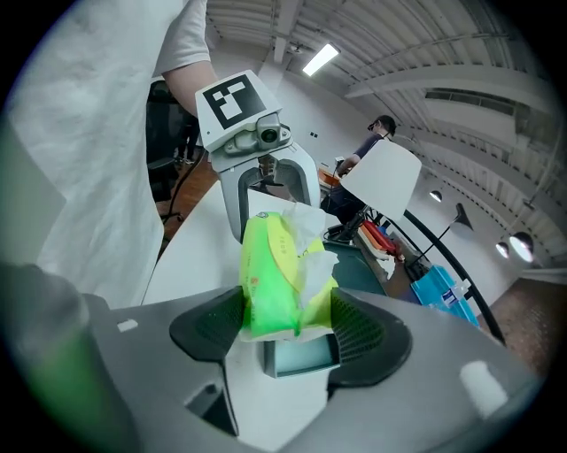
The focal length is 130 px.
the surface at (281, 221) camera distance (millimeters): 116
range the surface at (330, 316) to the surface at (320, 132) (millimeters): 4437
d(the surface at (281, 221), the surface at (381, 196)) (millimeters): 304
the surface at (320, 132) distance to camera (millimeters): 3401
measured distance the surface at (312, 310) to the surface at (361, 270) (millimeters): 274
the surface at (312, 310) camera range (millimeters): 79
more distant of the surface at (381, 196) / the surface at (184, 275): surface at (381, 196)
